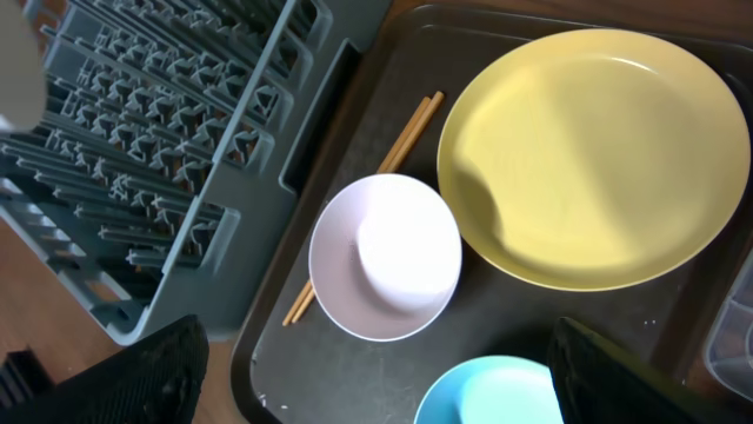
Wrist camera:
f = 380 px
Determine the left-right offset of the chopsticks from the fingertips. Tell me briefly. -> Estimate: 26 mm to the right.
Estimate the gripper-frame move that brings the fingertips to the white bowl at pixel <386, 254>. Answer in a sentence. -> Shift 10 mm to the right, 96 mm down and 205 mm forward.
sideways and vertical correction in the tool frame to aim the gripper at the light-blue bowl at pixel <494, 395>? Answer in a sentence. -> It's 84 mm to the right and 154 mm down in the gripper's frame.
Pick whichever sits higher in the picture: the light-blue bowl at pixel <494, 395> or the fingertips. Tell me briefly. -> The fingertips are higher in the picture.
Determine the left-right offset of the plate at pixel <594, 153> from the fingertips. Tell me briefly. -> Estimate: 155 mm to the right.
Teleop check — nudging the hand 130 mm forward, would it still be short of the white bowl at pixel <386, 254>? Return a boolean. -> True
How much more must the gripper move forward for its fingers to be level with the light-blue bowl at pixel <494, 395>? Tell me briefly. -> It's 115 mm.
